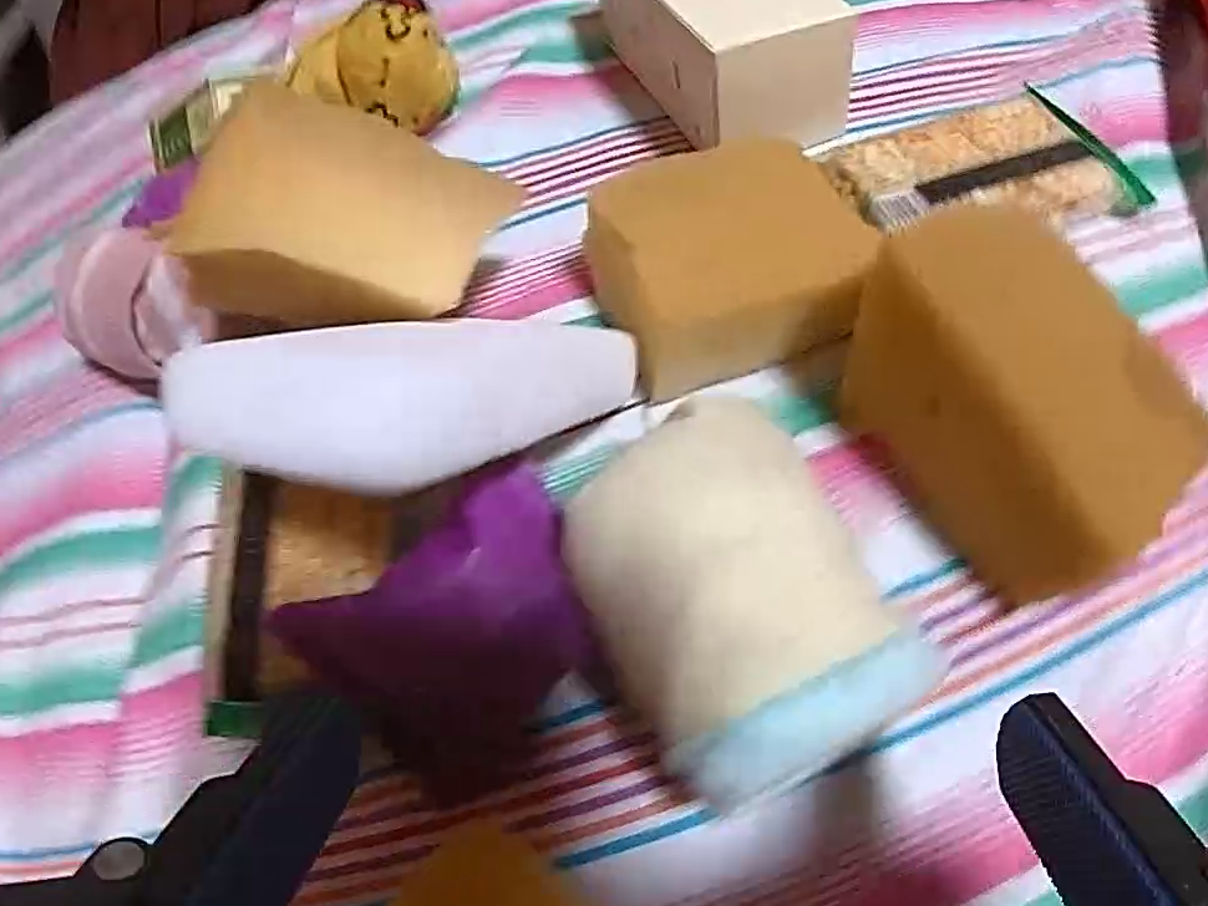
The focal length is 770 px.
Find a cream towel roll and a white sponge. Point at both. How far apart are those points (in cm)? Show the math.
Cream towel roll: at (731, 585), depth: about 12.0 cm
White sponge: at (395, 411), depth: about 11.2 cm
Offset across the image: about 5.9 cm
Depth offset = 12.0 - 11.2 = 0.8 cm
Total distance = sqrt(offset across the image^2 + depth offset^2) = sqrt(5.9^2 + 0.8^2) = 6.0 cm
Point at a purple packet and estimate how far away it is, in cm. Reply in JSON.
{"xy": [457, 622], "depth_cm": 13.1}
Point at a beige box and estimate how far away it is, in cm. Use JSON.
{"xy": [719, 25], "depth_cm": 18.3}
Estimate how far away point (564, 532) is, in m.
0.14
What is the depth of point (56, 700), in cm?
16.6
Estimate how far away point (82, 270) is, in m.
0.17
